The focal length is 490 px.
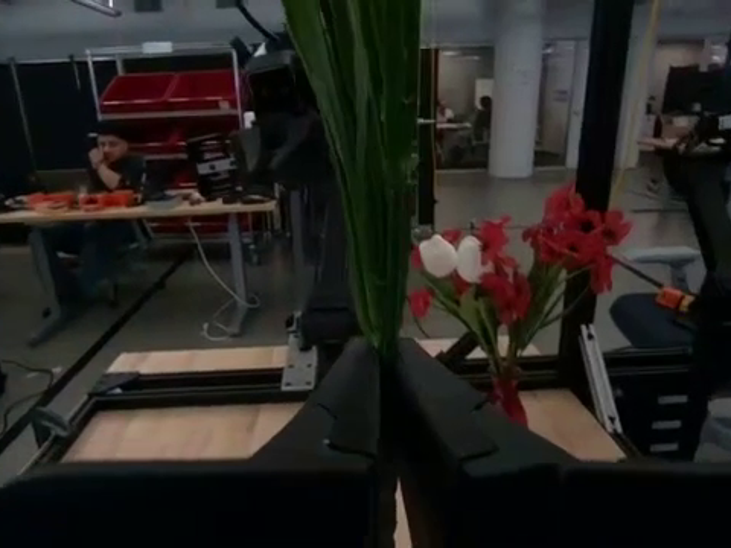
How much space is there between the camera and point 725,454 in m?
1.79

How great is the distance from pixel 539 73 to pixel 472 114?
770mm

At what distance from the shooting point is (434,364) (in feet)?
0.30

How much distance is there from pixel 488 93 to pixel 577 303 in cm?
473.7

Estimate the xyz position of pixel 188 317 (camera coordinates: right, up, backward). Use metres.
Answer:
(-1.143, -0.279, -3.126)

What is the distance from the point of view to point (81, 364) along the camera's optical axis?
2.60 m

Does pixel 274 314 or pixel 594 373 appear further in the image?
pixel 274 314

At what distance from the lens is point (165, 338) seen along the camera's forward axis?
9.295 feet

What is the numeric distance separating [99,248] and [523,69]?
4200 millimetres

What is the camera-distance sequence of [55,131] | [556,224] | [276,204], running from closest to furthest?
[556,224], [276,204], [55,131]

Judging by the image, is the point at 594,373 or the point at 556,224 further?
the point at 594,373

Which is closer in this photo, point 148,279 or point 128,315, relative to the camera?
point 128,315

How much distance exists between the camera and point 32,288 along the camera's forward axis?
3.67m

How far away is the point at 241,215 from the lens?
314.0 centimetres

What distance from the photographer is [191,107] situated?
3.54 metres

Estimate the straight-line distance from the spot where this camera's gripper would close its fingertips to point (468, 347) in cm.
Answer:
65.3

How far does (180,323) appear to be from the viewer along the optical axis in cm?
303.0

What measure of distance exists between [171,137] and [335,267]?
334.3 cm

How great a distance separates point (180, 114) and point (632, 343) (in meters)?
3.22

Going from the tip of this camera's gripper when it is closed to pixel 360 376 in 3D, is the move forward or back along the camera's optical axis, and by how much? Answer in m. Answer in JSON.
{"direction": "back", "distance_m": 0.026}

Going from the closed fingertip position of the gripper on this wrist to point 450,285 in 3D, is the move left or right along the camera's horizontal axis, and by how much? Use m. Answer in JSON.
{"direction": "right", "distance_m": 0.080}

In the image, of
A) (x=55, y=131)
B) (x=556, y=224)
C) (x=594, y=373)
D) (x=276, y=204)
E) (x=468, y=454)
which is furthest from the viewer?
(x=55, y=131)

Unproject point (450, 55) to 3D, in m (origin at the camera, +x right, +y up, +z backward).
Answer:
(0.820, 2.133, -4.846)

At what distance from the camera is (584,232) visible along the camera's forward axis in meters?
0.45

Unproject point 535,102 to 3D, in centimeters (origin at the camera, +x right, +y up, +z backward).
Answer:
(171.4, 173.5, -505.2)

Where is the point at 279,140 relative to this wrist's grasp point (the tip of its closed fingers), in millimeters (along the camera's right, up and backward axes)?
(-85, 142, -339)

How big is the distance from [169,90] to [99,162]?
2.777 ft
